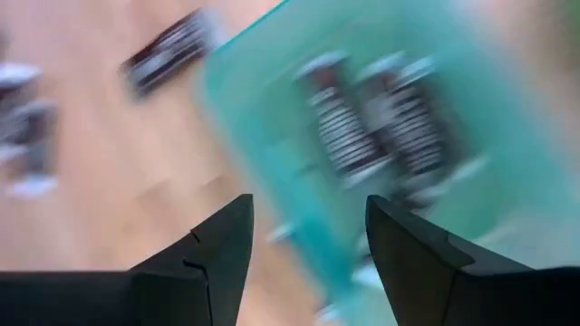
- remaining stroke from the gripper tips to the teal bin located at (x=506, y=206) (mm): 68
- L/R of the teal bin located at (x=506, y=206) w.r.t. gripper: right
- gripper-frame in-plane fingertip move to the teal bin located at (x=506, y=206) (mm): right: 128 / down: 37
